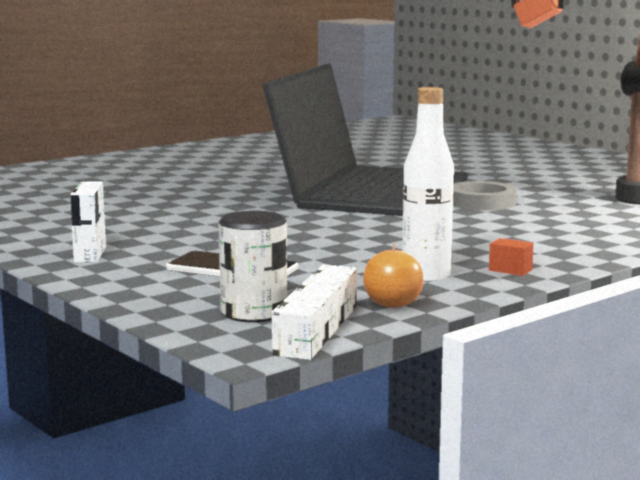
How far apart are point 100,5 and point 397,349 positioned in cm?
355.2

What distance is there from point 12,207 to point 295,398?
1488mm

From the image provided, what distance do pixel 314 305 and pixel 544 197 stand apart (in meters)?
0.80

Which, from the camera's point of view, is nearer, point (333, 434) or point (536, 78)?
point (536, 78)

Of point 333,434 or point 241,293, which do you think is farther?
point 333,434

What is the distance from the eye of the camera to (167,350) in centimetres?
116.4

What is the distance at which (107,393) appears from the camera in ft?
9.68

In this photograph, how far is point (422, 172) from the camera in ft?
4.49

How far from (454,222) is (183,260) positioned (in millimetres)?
442

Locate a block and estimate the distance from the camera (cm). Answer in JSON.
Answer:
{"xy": [535, 11], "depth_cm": 154.2}

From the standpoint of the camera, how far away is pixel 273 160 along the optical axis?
85.29 inches

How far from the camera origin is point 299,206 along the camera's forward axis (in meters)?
1.78

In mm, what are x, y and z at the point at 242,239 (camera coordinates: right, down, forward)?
(-83, -1, 1220)

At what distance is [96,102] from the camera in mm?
4567

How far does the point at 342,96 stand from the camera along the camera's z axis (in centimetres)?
437.8

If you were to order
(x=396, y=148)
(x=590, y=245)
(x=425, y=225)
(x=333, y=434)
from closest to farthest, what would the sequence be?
(x=425, y=225) < (x=590, y=245) < (x=396, y=148) < (x=333, y=434)

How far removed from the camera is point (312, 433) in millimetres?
2908

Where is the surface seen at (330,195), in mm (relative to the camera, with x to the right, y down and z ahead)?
(17, -70, 1808)
